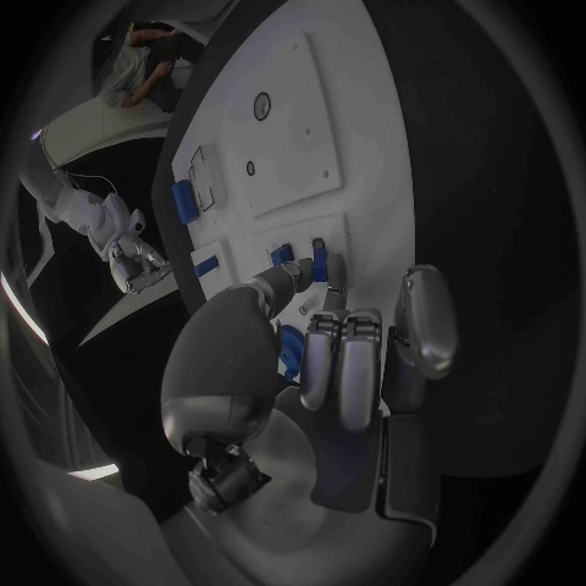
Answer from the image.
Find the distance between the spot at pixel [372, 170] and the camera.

Approx. 96 millimeters

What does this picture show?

It shows a robot hand working with small parts on a table, seen through a wide-angle camera.

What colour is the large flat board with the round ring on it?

The board is white.

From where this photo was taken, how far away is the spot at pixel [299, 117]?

Approx. 99 millimeters

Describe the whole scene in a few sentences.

A dark grey, multi-fingered robot hand reaches over a pale table holding flat white boards and several blue parts. Another robot arm with a hand is off to the left, and a person is seated in the upper left. The wide-angle view is dim and dark around the edges.

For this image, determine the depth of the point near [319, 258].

Approx. 129 millimeters

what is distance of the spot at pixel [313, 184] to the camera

Approx. 118 millimeters

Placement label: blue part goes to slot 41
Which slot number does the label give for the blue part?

The label gives slot 41.

